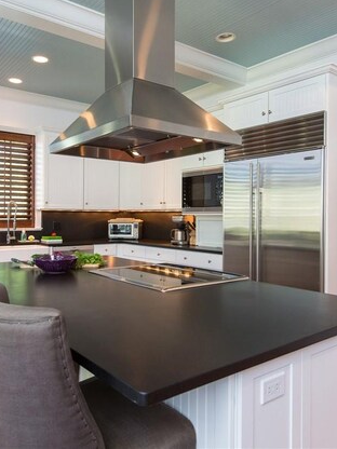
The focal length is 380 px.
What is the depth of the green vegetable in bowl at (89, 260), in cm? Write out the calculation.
Opposite edges: (76, 260), (104, 260)
Physical size ~ 21.5 cm
Size in pixels = 104 - 76 = 28 px
Distance from the camera = focal length * physical size / size in pixels = 380 * 21.5 / 28 = 291.8 cm
